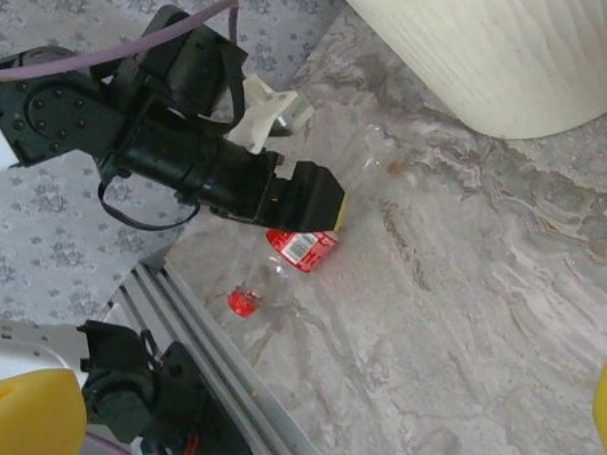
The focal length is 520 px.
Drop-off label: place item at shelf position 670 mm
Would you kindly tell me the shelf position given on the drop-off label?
670 mm
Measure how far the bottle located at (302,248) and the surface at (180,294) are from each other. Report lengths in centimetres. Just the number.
25.6
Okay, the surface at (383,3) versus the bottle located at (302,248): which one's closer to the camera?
surface at (383,3)
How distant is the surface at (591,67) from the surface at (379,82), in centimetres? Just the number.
29.7
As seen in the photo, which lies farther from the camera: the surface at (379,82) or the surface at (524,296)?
surface at (379,82)
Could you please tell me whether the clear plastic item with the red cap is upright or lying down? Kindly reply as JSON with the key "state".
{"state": "lying down"}
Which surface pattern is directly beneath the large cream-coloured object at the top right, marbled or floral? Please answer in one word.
Marbled
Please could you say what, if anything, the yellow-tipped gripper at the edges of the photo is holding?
Nothing
